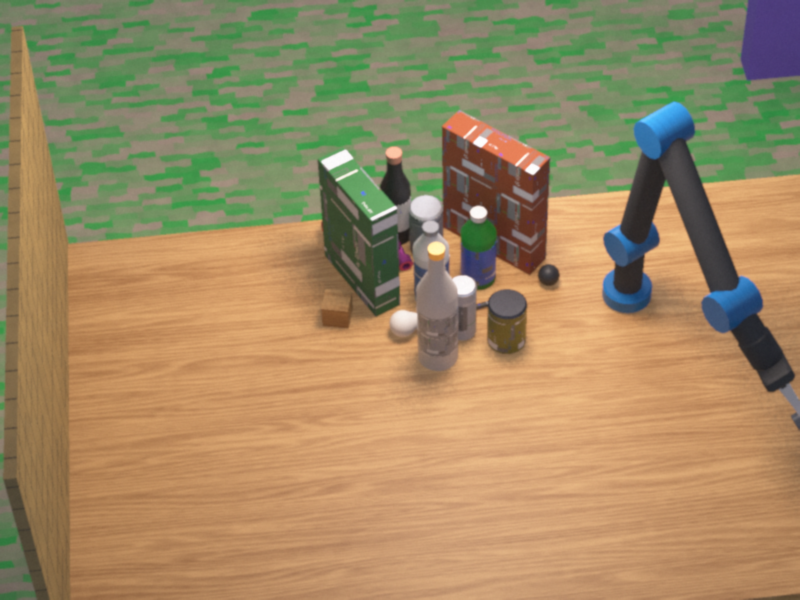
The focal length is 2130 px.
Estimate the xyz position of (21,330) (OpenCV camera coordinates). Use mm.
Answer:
(-599, 48, 3370)

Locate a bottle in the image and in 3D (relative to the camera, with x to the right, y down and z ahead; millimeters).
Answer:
(397,191), at (-5, -208, 4084)

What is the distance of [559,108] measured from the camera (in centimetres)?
576.0

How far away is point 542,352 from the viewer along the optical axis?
4.010 meters

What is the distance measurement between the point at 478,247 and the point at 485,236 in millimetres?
25

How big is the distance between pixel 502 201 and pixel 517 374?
33.2cm

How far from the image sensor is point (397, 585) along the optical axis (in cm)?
368.0

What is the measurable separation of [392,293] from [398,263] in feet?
0.255

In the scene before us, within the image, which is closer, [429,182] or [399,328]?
[399,328]

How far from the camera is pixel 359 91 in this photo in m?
5.822

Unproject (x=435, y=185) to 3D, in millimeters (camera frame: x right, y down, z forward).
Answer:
(93, -300, 5584)

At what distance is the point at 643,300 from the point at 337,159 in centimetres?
64.1

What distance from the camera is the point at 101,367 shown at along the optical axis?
157.96 inches

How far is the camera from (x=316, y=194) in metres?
5.573

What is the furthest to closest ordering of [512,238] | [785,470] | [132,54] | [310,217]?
[132,54]
[310,217]
[512,238]
[785,470]

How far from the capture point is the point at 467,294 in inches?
154.86

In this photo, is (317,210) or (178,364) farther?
(317,210)

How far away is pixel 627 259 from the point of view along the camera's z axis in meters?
3.940
